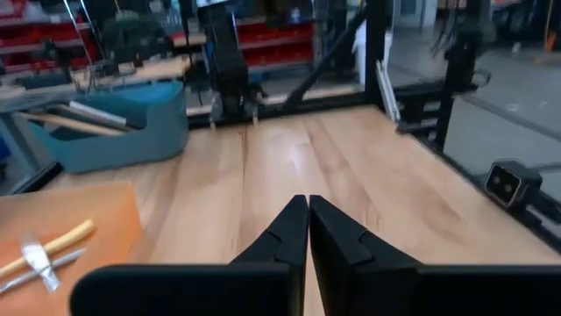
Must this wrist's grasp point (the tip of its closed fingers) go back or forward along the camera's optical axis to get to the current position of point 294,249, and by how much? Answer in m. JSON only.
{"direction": "back", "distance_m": 0.045}

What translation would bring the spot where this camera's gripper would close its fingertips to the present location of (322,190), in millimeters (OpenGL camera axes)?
(50, -27, -327)

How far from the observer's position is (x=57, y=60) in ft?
7.24

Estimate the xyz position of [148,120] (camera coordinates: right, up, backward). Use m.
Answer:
(-0.252, 0.075, -0.530)

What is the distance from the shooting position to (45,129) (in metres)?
0.52

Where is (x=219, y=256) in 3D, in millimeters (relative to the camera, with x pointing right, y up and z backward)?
(-76, -116, -341)

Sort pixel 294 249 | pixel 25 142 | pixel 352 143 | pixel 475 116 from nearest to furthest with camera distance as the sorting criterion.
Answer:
pixel 294 249 < pixel 352 143 < pixel 25 142 < pixel 475 116

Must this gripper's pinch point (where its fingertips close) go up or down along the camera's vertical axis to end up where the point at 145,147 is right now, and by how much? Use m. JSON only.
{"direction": "up", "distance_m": 0.046}

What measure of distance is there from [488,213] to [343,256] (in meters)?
0.38

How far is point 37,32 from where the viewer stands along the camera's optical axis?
362.9 centimetres

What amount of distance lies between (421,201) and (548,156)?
2265 millimetres

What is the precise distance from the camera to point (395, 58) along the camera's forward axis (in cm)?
450.8

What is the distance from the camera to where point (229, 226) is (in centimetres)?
38.7

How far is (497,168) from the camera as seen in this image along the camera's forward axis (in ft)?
1.17

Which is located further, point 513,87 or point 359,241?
point 513,87

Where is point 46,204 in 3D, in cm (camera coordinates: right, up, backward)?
(-33.0, -6.2, -39.3)

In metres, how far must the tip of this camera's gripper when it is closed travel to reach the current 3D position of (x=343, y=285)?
0.04

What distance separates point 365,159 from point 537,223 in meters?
0.25

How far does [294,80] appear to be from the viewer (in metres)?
4.30

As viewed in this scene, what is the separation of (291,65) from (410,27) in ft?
8.42

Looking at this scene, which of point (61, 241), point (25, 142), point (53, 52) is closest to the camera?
point (61, 241)

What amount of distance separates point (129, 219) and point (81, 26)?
14.644ft

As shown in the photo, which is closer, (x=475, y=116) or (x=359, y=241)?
(x=359, y=241)

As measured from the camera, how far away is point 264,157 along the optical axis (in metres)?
0.55

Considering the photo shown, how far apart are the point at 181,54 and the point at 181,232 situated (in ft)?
8.55

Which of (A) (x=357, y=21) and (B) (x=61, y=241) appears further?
(A) (x=357, y=21)

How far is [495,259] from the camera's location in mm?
295
